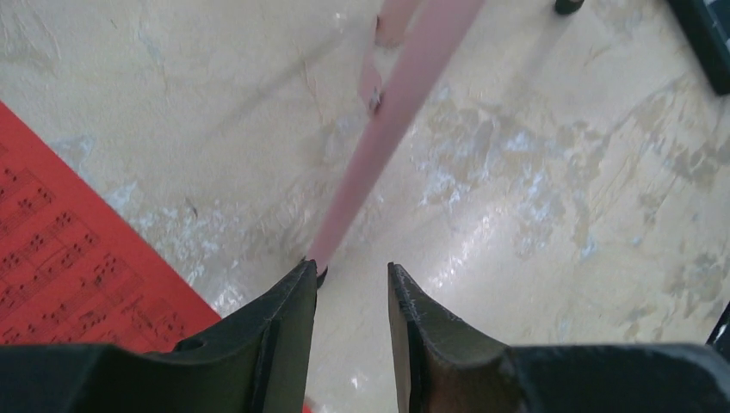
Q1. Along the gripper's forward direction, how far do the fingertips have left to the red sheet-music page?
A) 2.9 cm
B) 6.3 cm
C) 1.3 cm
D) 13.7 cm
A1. A

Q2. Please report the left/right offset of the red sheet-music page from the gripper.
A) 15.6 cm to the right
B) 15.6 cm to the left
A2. B

